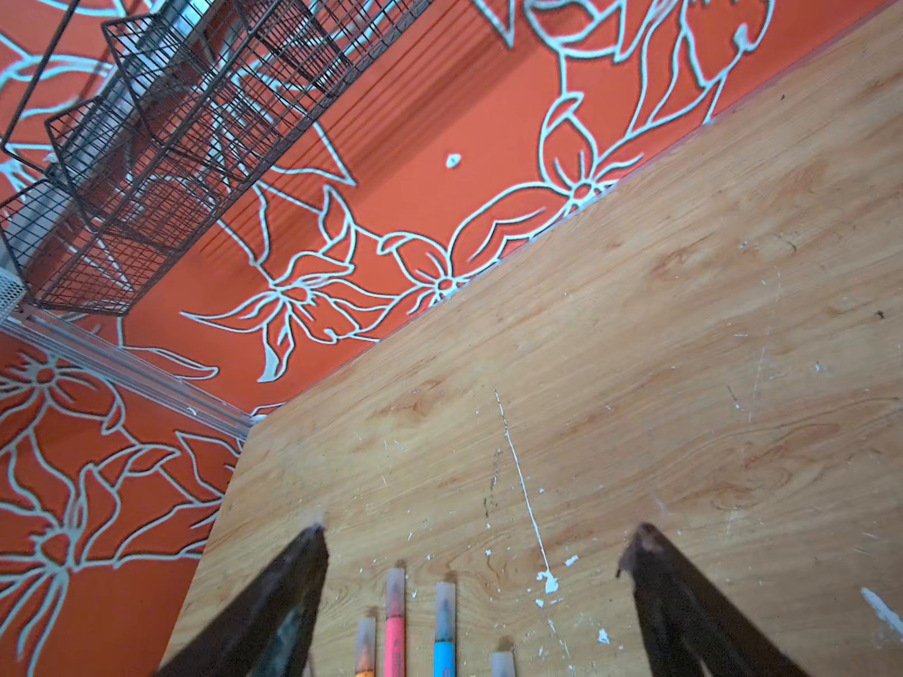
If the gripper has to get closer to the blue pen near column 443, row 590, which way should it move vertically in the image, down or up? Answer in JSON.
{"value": "down"}
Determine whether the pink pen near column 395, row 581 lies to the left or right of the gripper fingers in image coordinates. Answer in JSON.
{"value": "left"}
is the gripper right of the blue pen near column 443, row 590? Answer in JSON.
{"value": true}
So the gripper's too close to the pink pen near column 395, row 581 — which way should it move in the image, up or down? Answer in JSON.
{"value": "up"}
